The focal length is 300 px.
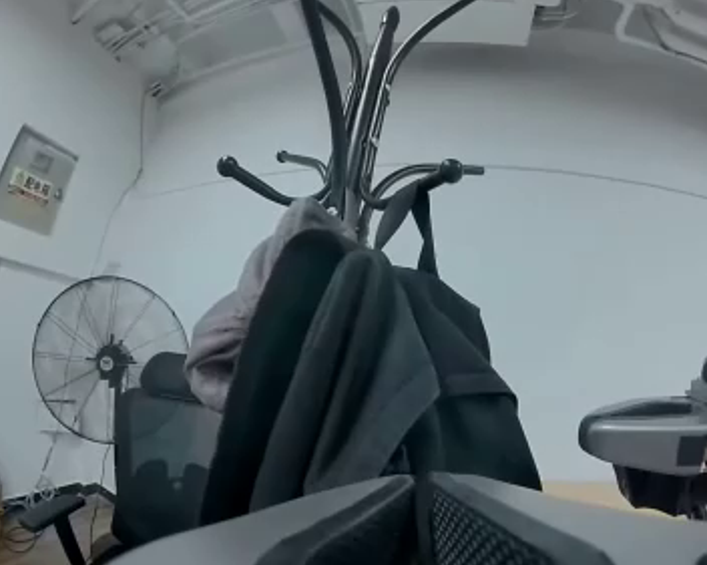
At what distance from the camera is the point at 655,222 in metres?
1.003

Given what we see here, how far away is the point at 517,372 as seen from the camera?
1091 millimetres

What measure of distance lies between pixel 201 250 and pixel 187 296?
27.0 cm

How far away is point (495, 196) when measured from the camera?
1270mm

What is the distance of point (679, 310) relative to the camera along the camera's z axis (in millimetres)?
892

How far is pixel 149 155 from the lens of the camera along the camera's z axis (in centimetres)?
211.3

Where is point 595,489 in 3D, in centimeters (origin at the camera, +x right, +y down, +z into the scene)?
(95.0, 83.2, 80.2)

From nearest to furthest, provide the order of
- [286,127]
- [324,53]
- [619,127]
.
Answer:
1. [324,53]
2. [619,127]
3. [286,127]

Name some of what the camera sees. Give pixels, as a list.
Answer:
- standing fan [99,352]

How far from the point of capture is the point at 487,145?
1330 mm

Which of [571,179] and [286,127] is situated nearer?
[571,179]

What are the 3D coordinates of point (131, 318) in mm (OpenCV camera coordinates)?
(-1095, 150, 1366)

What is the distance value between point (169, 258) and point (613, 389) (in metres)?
2.449

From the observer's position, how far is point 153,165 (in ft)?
6.769

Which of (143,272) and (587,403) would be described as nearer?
(587,403)

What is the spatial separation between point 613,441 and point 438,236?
1.252 m

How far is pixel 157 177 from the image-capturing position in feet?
6.590

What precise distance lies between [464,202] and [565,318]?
68.8 centimetres
